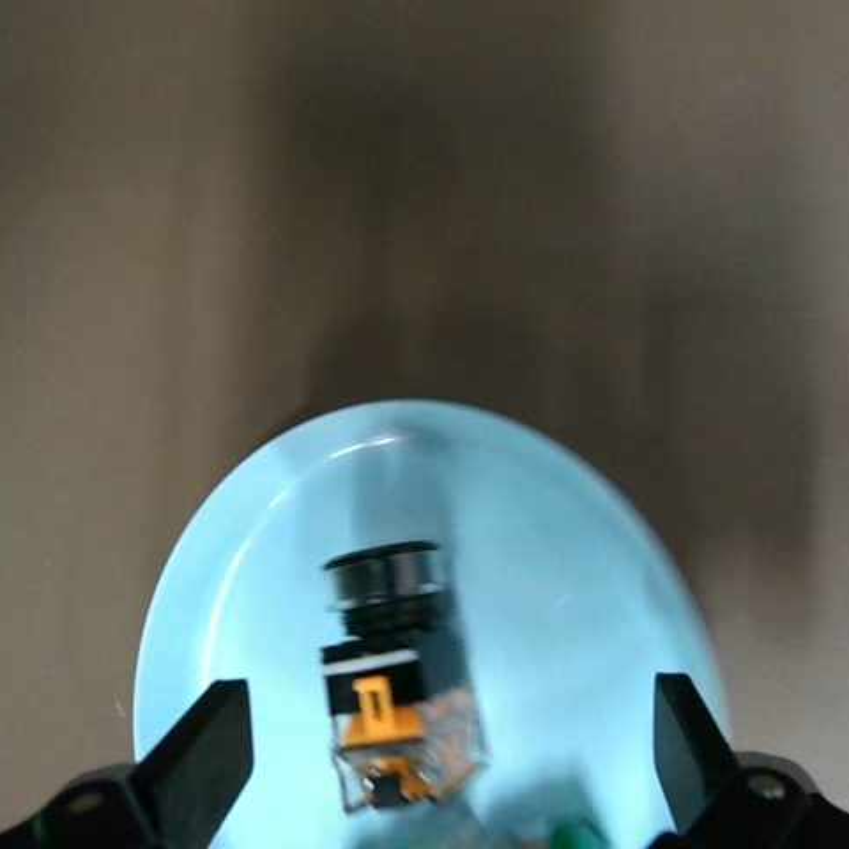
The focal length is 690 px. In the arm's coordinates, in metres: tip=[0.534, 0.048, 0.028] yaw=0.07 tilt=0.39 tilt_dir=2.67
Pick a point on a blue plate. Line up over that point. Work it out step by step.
Blue plate: at (573, 600)
Where the gripper would land: (509, 657)
Offset right in the picture ≈ 0.019 m
Offset up in the picture ≈ 0.017 m
Picture right, in the arm's axes = (cos(yaw), sin(yaw)) = (cos(0.07), sin(0.07)) = (0.998, 0.070)
Picture up, in the arm's axes = (-sin(yaw), cos(yaw)) = (-0.070, 0.998)
Move = offset right * picture right + offset up * picture up = 0.019 * (0.998, 0.070) + 0.017 * (-0.070, 0.998) = (0.018, 0.018) m
Goal = tip + move = (0.534, 0.048) + (0.018, 0.018) = (0.552, 0.066) m
Length of the move = sqrt(0.018^2 + 0.018^2) = 0.025 m
Already lined up (within 0.02 m)? 0.025 >= 0.02, so no
